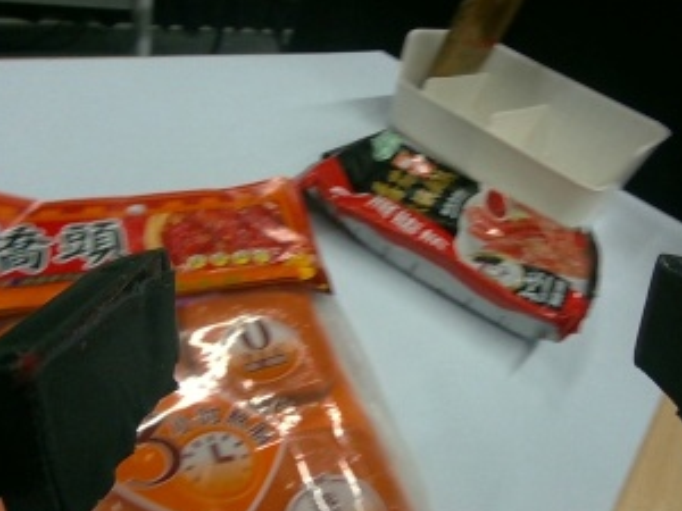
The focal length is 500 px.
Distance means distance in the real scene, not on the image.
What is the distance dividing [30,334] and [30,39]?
218.5 centimetres

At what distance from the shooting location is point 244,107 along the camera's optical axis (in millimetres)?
446

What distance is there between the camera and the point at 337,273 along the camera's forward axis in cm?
30.1

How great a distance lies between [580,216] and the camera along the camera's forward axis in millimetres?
405

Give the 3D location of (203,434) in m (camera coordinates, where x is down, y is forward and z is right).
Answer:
(0.063, 0.176, -0.048)

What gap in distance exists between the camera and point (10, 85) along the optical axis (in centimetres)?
36.8

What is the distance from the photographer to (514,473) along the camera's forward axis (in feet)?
0.732

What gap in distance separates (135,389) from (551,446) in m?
0.226

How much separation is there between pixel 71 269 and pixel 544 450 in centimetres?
24.5

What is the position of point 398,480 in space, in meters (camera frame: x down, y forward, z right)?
(0.088, 0.192, 0.023)

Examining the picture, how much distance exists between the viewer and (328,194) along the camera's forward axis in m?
0.319

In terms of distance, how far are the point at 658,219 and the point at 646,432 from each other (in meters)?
0.329

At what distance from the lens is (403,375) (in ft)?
0.826

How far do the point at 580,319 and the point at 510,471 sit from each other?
0.321 feet

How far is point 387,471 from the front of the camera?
0.189m

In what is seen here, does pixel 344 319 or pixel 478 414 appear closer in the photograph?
pixel 478 414

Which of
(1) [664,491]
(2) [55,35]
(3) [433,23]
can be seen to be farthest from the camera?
(2) [55,35]

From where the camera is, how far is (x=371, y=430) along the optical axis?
0.205 metres

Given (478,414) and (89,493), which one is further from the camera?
(478,414)

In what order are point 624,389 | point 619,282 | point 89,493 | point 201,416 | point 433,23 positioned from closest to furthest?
point 89,493
point 201,416
point 624,389
point 619,282
point 433,23

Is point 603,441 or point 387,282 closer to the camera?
point 603,441

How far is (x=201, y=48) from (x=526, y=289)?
2236mm

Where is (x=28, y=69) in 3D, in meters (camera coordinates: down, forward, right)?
(-0.145, 0.392, -0.243)
